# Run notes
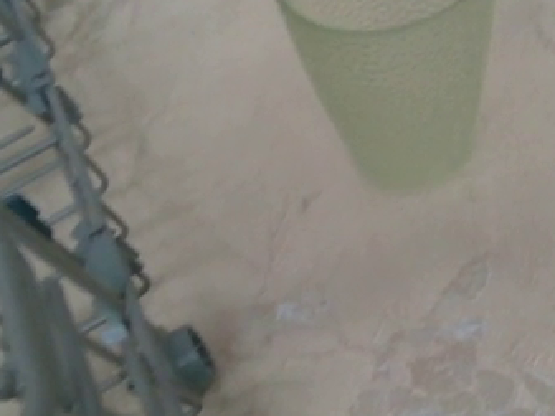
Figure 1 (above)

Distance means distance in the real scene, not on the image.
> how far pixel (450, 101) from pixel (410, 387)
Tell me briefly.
I get 11.6 cm.
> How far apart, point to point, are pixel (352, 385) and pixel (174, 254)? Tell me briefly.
11.1 cm or so.
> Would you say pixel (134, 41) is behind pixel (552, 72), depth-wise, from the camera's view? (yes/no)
Yes.
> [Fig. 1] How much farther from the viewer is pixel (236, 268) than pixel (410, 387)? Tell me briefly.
About 5.1 cm.
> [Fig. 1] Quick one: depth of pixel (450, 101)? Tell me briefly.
Roughly 24.7 cm.
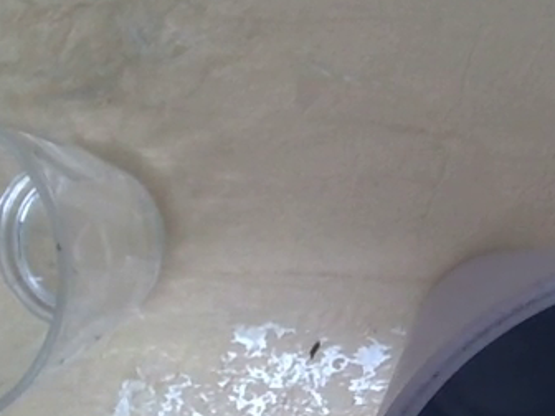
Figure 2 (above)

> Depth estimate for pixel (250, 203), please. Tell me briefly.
The depth is 20.9 cm.
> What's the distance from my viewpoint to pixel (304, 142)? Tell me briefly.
20.5 cm from the camera.
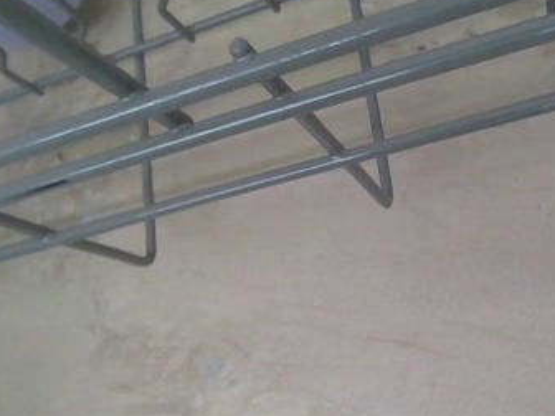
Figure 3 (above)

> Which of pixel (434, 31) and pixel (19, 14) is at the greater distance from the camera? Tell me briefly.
That would be pixel (434, 31).
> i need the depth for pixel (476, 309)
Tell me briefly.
Somewhere near 25.7 cm.
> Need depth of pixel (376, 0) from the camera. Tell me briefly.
It's 31.7 cm away.
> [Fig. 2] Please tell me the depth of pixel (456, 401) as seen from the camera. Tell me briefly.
19.1 cm, roughly.
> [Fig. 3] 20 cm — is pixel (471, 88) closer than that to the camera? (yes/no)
No.
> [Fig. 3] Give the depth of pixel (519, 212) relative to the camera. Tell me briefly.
Roughly 26.0 cm.
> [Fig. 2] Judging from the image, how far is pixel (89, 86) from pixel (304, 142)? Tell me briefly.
Somewhere around 7.3 cm.
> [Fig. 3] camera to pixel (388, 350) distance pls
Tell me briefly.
About 26.7 cm from the camera.
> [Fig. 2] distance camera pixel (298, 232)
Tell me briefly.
Looks like 20.6 cm.
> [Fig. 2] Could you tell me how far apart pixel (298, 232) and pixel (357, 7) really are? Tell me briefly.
I'd say 7.1 cm.
